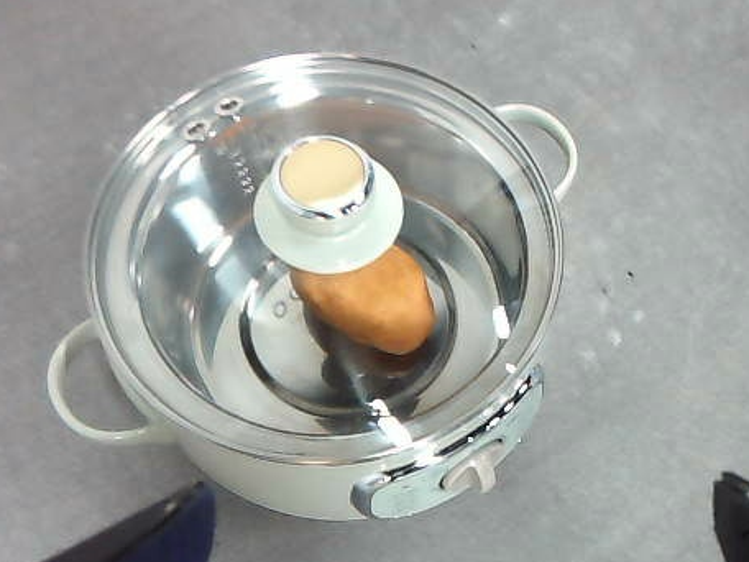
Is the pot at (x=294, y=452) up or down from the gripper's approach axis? The gripper should go down.
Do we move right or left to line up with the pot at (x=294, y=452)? From what I can see, left.
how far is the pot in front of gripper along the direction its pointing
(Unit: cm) 19.2 cm more.
